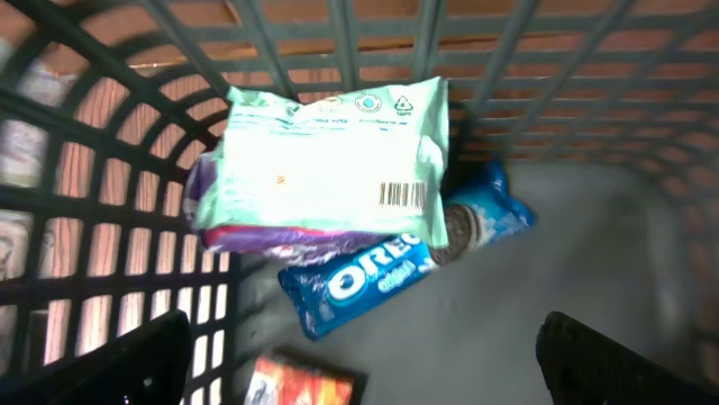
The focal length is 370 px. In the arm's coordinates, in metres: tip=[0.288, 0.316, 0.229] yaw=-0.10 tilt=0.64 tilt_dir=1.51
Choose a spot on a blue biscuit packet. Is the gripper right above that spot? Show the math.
Blue biscuit packet: at (335, 290)
Where the gripper would land: (366, 293)
Offset right in the picture ≈ -0.024 m
Offset up in the picture ≈ 0.002 m
Picture right, in the arm's axes = (cos(yaw), sin(yaw)) = (cos(-0.10), sin(-0.10)) = (0.995, -0.100)
Picture up, in the arm's axes = (-sin(yaw), cos(yaw)) = (0.100, 0.995)
Move = offset right × picture right + offset up × picture up = -0.024 × (0.995, -0.100) + 0.002 × (0.100, 0.995) = (-0.024, 0.004) m
Goal = tip + move = (0.288, 0.316) + (-0.024, 0.004) = (0.264, 0.320) m
Distance to move = √((-0.024)² + 0.004²) = 0.024 m
Lined up (within 0.02 m)? 0.024 ≥ 0.02, so no
